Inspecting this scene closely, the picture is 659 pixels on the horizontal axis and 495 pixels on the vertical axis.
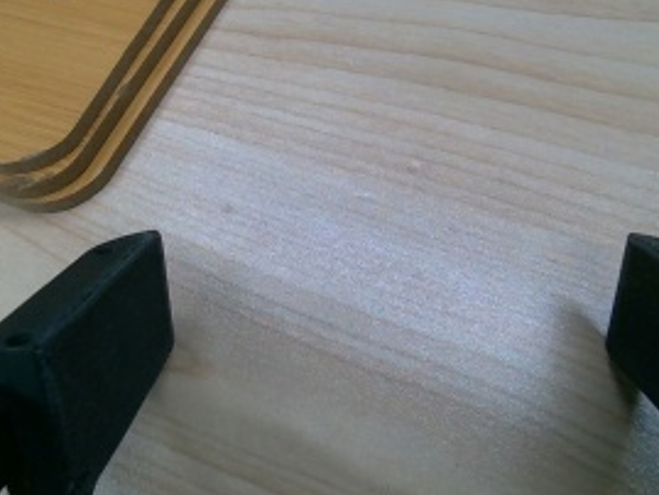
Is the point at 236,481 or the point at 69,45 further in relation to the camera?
the point at 69,45

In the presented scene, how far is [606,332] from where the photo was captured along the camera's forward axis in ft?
0.328

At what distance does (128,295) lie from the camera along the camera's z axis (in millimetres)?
77

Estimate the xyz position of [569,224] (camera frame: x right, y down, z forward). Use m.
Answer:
(0.050, -0.005, 0.110)

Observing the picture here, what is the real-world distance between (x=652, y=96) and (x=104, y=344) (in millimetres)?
130

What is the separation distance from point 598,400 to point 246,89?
3.96 inches

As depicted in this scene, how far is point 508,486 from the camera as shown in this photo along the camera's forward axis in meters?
0.089

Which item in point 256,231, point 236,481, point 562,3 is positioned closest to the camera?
point 236,481

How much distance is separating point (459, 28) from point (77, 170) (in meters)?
0.098

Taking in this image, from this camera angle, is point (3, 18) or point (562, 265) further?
point (3, 18)

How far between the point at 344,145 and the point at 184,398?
6.3 cm

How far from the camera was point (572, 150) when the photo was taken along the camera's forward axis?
118 mm

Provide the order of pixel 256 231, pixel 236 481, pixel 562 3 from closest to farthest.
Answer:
pixel 236 481 < pixel 256 231 < pixel 562 3

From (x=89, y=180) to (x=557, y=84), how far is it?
0.360 ft

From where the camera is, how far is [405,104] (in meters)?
0.125

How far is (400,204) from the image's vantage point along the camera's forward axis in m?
0.113

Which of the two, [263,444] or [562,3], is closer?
[263,444]

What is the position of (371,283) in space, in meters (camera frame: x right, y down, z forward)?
(0.008, 0.007, 0.106)

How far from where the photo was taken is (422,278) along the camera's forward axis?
4.16 inches

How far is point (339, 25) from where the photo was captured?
5.39 inches

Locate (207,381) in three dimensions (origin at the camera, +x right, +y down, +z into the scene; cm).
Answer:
(-2.2, 2.4, 9.8)

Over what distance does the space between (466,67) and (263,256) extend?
6.9 cm

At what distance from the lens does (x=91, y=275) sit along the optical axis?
0.074 meters
